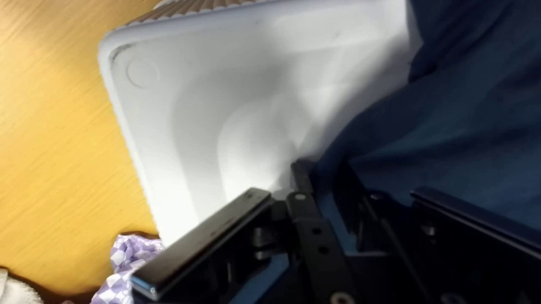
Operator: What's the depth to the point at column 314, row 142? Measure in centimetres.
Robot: around 17 centimetres
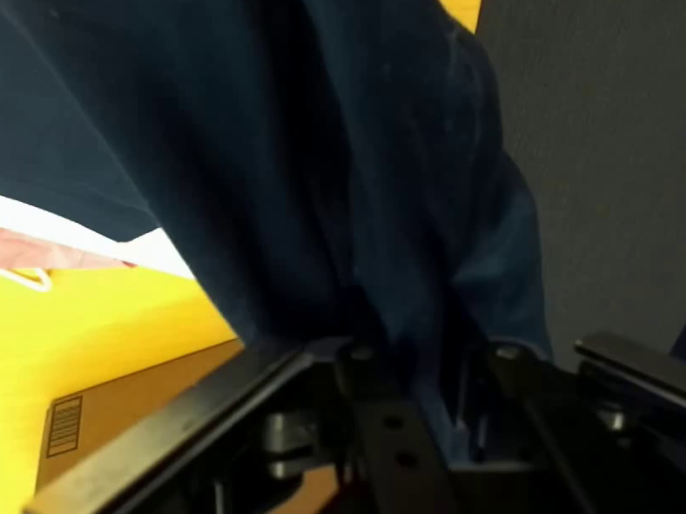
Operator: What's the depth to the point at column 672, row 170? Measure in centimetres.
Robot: around 173 centimetres
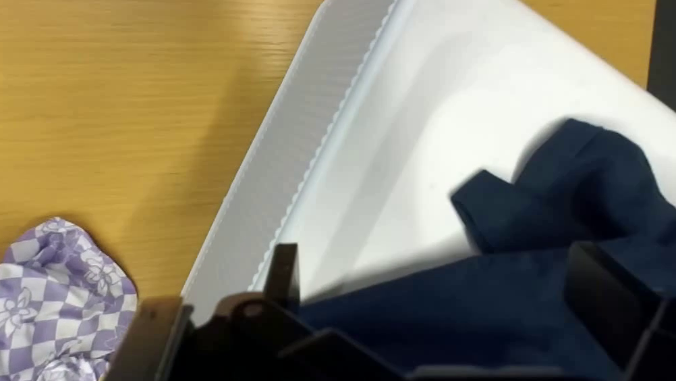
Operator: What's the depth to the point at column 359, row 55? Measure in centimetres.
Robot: around 24 centimetres
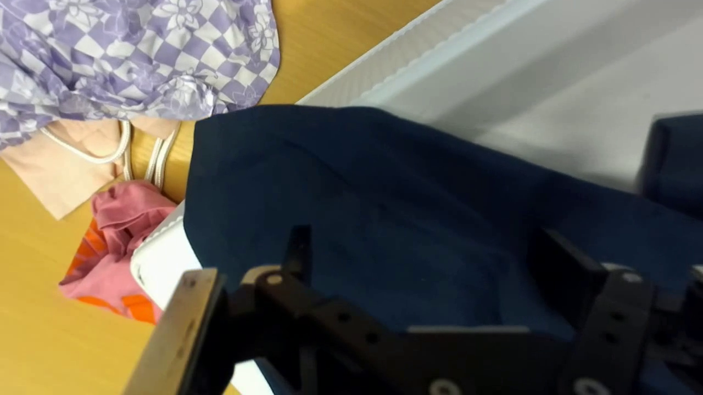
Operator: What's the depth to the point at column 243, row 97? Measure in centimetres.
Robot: around 34 centimetres
